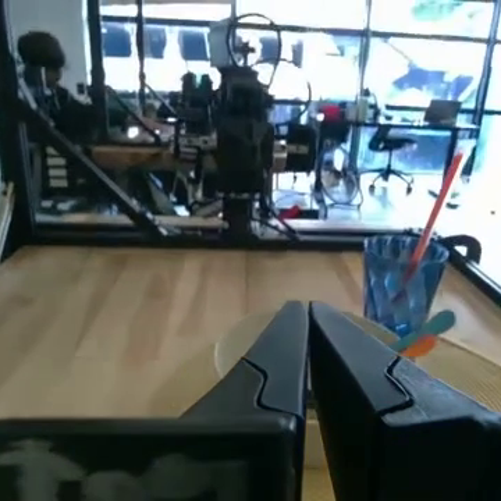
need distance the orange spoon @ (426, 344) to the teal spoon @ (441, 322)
0.023 metres
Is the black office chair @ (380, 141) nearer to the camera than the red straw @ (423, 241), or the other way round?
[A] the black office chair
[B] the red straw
B
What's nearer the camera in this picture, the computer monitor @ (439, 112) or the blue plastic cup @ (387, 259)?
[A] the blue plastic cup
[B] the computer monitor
A
